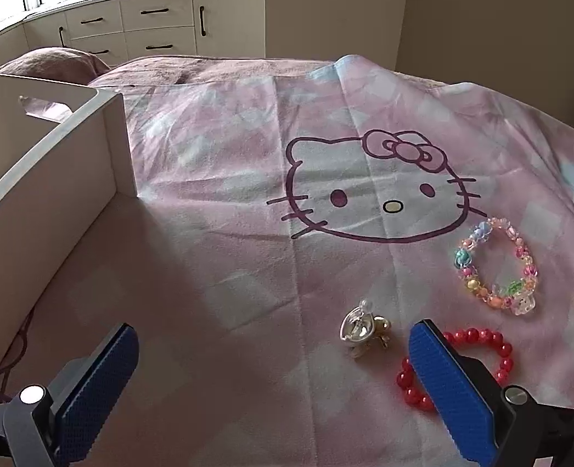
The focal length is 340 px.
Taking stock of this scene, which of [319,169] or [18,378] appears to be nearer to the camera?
[18,378]

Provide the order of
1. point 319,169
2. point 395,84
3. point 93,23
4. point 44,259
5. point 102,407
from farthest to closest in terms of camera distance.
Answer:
point 93,23
point 395,84
point 319,169
point 44,259
point 102,407

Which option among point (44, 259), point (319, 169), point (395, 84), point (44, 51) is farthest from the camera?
point (44, 51)

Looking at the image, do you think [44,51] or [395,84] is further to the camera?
[44,51]

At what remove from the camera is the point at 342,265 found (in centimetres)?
21.6

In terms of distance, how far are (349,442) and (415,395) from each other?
4.4 centimetres

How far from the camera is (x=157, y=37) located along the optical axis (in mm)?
1195

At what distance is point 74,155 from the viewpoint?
7.26 inches

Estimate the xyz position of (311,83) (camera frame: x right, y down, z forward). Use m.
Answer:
(0.031, -0.179, 0.374)

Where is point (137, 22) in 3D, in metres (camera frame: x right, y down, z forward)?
(-0.634, -0.912, 1.141)

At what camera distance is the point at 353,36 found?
2.640 ft

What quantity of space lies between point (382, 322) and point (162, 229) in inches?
6.50

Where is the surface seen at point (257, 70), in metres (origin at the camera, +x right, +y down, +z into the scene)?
(-0.038, -0.217, 0.412)

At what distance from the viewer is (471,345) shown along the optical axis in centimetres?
18.2

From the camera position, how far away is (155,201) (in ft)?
0.842

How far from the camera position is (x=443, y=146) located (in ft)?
0.955

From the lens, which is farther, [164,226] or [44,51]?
[44,51]

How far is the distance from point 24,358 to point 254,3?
4.221 ft

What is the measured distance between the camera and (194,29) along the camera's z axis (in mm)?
1154

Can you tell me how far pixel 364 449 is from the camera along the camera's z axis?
0.145 meters

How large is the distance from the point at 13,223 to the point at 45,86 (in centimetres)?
12.8

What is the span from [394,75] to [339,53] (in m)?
0.615

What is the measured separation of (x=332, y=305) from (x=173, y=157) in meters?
0.193
